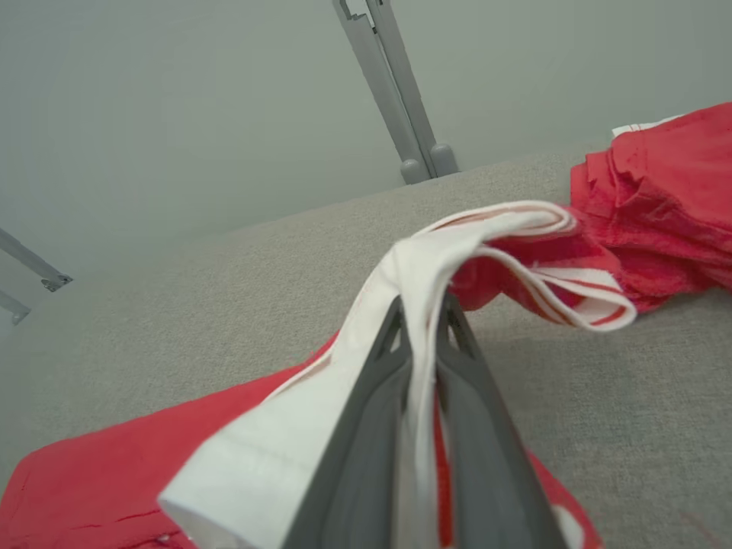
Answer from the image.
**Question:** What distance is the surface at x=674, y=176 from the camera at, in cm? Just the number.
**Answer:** 16.0

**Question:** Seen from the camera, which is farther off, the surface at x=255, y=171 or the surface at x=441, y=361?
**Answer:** surface at x=255, y=171

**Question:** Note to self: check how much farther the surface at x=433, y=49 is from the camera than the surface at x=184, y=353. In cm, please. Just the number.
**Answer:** 21.0

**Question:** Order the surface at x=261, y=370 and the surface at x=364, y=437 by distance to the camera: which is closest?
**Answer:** surface at x=364, y=437

